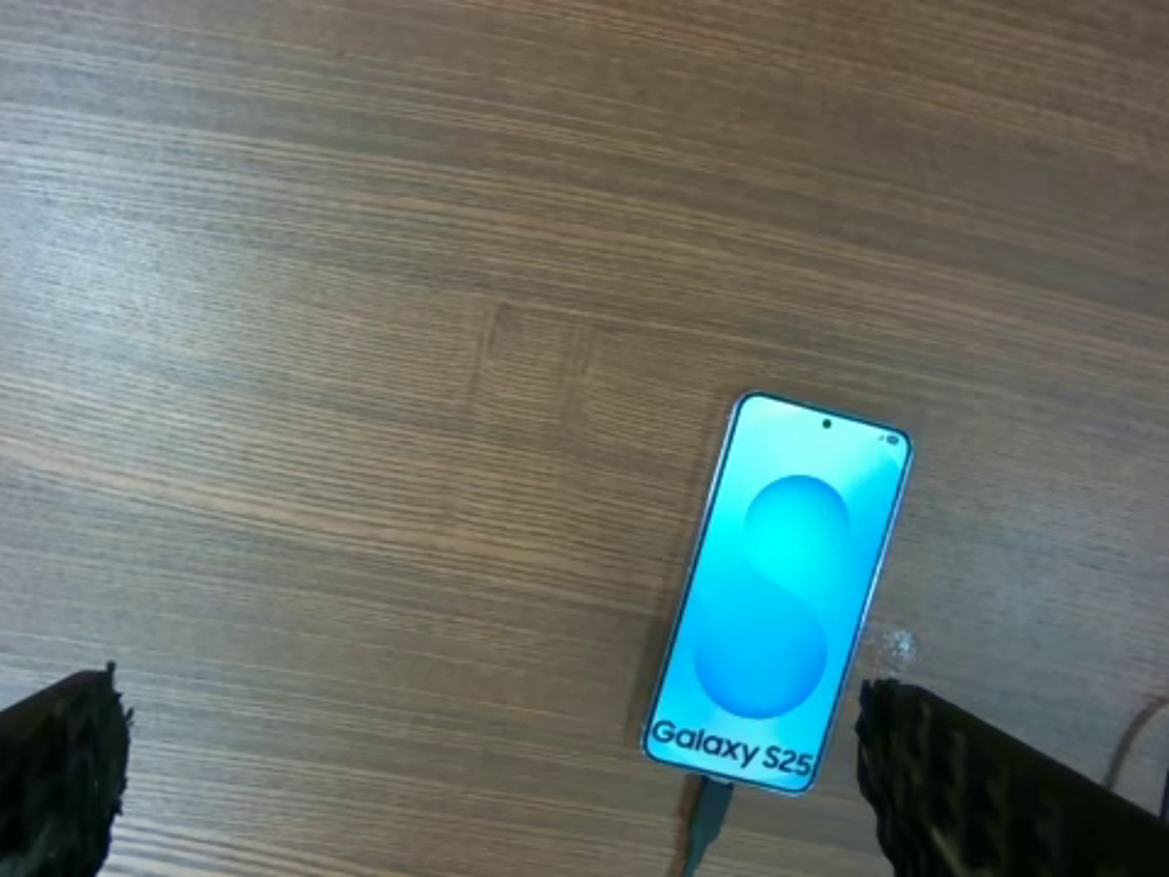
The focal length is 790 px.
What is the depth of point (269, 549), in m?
0.297
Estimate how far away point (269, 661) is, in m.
0.300
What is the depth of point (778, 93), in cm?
29.6
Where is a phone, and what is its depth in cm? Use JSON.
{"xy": [812, 464], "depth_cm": 29.6}
